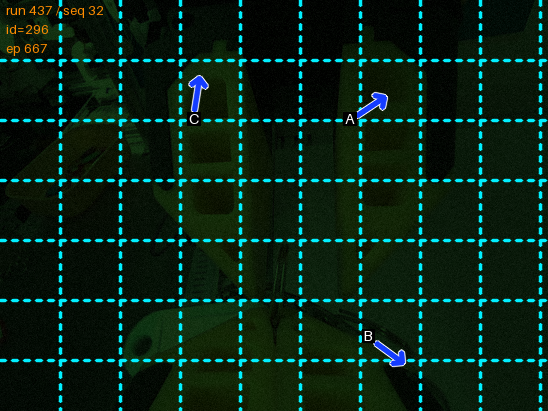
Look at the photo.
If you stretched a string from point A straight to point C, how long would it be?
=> Roughly 4.8 cm in a straight line.
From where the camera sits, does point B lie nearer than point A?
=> Yes
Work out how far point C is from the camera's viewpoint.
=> Roughly 8.5 cm from the viewpoint.
